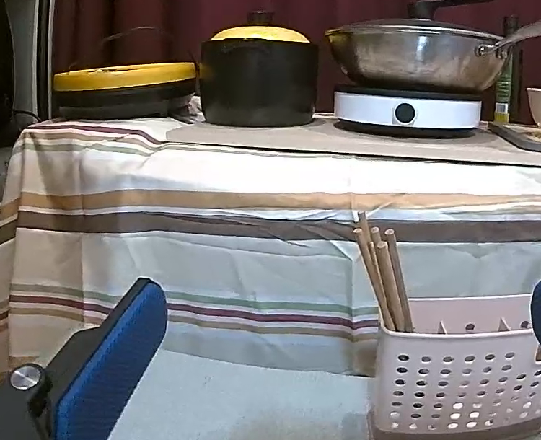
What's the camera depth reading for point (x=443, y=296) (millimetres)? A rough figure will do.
549 millimetres

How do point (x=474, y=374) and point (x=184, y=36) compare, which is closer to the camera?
point (x=474, y=374)

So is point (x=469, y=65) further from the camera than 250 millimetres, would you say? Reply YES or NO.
YES

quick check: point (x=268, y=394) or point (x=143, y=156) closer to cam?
point (x=268, y=394)

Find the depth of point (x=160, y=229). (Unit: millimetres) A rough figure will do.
631 millimetres

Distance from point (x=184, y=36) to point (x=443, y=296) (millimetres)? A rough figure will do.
887 millimetres

